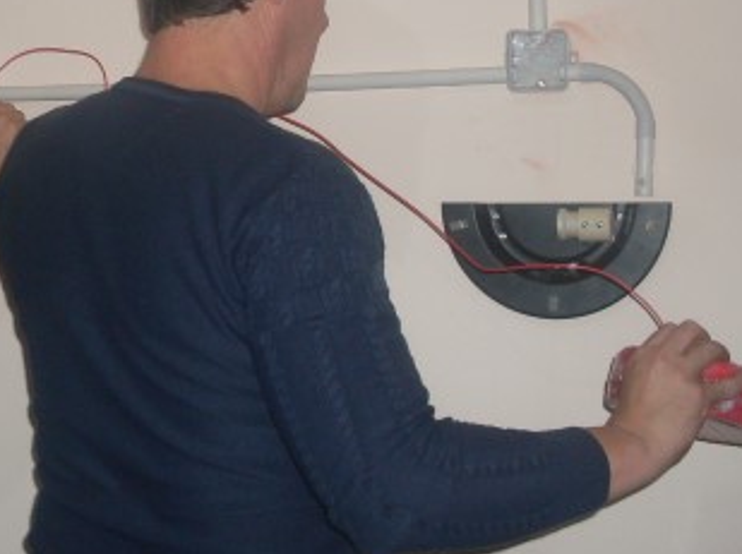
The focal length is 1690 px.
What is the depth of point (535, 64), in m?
2.209
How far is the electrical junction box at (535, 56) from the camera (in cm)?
223.0
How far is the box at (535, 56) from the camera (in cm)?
223.0
